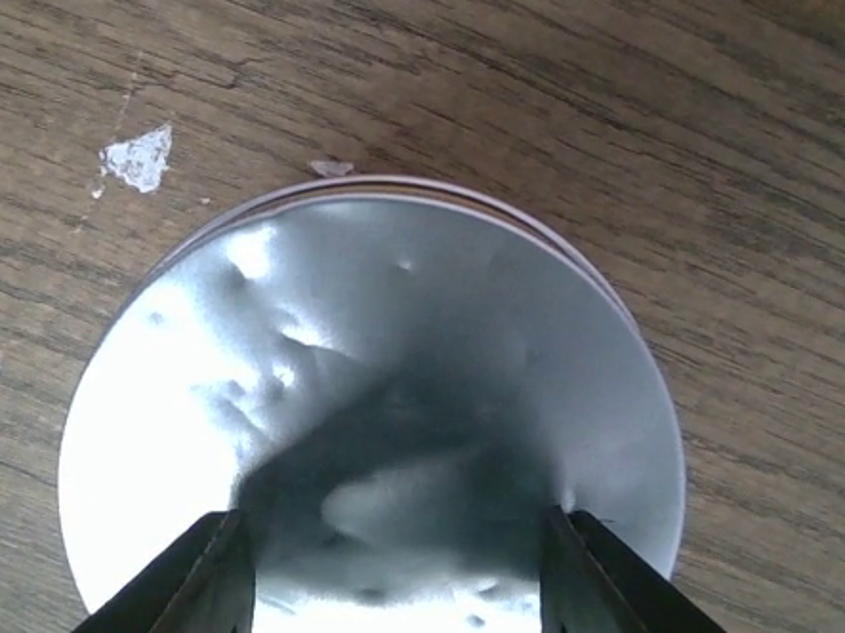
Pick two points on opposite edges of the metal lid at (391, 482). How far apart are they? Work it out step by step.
True size ≈ 6.5 cm
Opposite edges: (144, 285), (536, 598)
Size in the image = √((536 − 144)² + (598 − 285)²) = 502 px
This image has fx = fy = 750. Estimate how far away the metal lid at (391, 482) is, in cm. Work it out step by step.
Distance from the camera = focal length × true size / size in the image = 750 × 6.5 / 502 = 9.7 cm
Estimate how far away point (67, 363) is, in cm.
16.8
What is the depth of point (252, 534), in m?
0.098
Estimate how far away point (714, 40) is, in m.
0.151
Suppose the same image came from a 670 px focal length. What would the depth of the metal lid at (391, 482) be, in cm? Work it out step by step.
Distance from the camera = focal length × true size / size in the image = 670 × 6.5 / 502 = 8.7 cm
